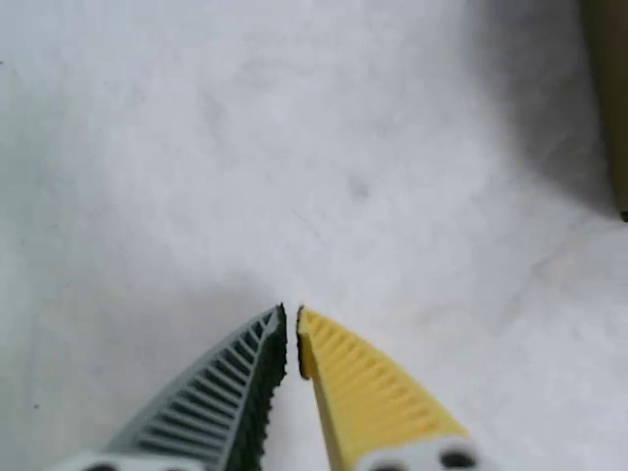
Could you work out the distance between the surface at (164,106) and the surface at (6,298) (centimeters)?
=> I'd say 10.2 centimetres.
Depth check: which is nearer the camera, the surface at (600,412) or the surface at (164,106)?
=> The surface at (600,412), I think.
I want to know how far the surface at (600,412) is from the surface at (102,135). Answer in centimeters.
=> ~22.1 centimetres
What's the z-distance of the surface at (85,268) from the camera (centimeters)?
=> Roughly 18.1 centimetres.
